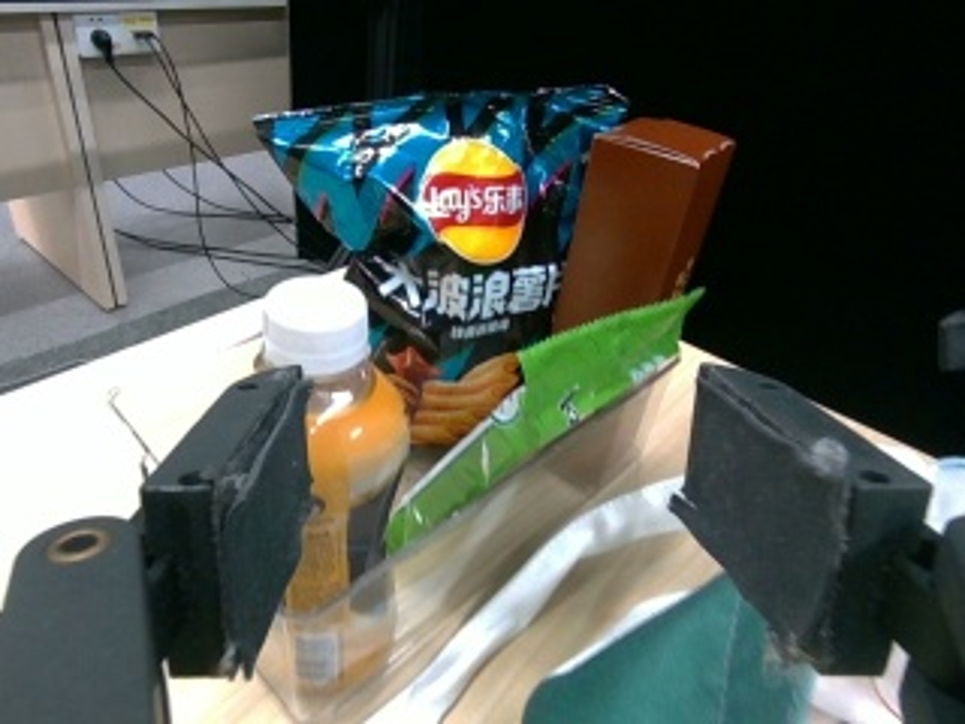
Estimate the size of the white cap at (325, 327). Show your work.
Real span ≈ 2.9 cm
Edges: (263, 327), (366, 327)
Apparent span = 366 − 263 = 103 px
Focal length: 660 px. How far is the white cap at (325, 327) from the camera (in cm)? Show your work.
Depth = focal length × real span ÷ apparent span = 660 × 2.9 ÷ 103 = 18.6 cm
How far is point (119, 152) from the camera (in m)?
1.473
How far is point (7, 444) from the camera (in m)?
0.365
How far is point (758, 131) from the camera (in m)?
1.011
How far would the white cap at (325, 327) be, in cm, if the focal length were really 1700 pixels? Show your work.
Depth = focal length × real span ÷ apparent span = 1700 × 2.9 ÷ 103 = 47.9 cm
